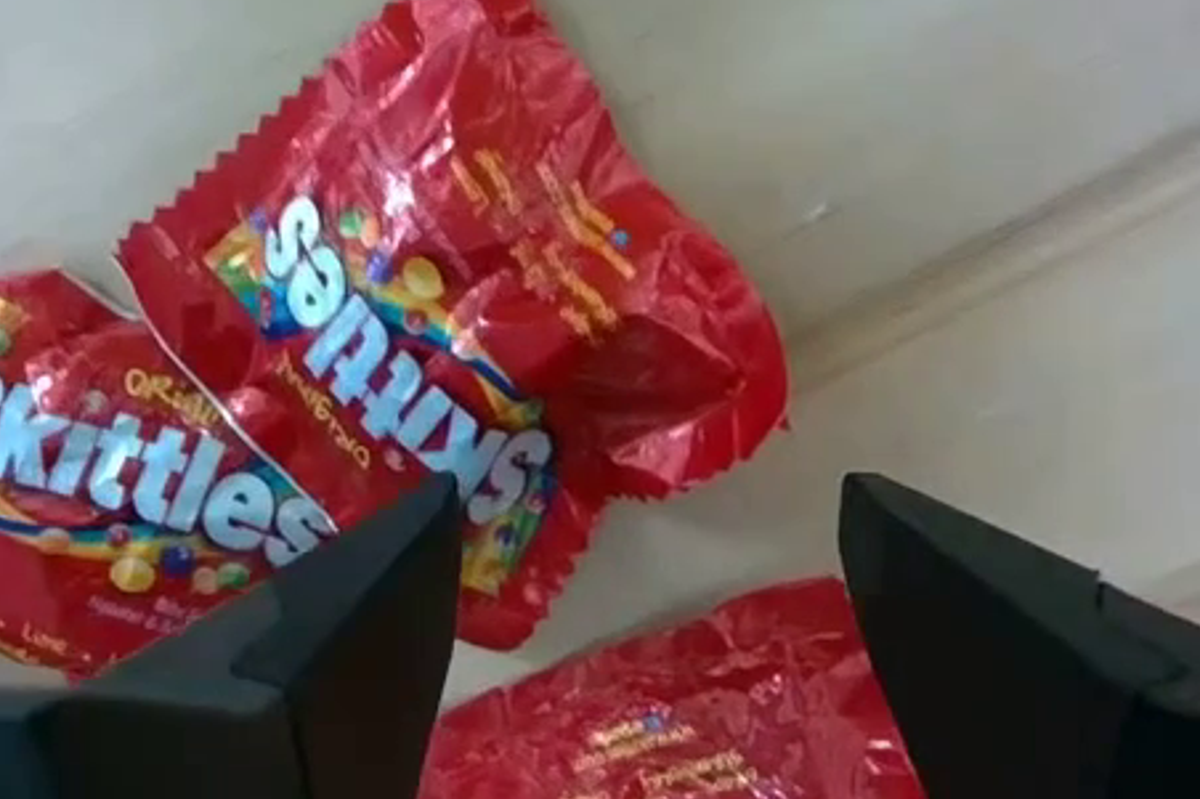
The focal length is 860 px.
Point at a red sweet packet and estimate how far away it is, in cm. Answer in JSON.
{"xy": [442, 298], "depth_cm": 10.9}
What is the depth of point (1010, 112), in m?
0.113
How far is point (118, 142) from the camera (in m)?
0.126
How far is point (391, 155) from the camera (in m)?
0.111
